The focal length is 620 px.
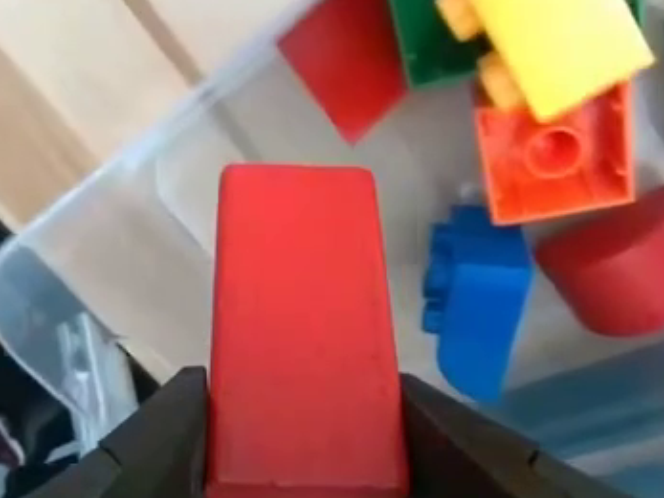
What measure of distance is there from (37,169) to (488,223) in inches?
5.89

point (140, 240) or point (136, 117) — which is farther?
point (140, 240)

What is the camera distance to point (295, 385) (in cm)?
9.2

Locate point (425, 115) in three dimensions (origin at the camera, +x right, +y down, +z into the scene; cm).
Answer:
(2.5, -3.7, 18.3)

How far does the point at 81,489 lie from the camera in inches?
2.35

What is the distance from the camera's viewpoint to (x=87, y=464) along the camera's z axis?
0.215 ft

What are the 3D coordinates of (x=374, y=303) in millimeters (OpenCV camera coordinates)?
(6, 9, 102)

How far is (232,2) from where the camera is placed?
172mm

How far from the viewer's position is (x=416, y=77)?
149 mm

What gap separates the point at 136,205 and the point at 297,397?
14.0cm

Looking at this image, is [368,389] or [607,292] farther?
[607,292]

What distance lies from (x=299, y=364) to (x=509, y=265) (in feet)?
0.294

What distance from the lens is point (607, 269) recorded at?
0.175 metres

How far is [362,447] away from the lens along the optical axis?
3.49 inches

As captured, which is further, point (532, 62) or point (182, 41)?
point (182, 41)

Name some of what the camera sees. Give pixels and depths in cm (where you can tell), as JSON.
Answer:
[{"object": "smooth red rectangular block", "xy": [303, 334], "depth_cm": 9.7}, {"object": "clear plastic tray", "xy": [81, 278]}]

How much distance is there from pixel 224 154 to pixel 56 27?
0.206 ft

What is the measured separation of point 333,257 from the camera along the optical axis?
0.106 meters
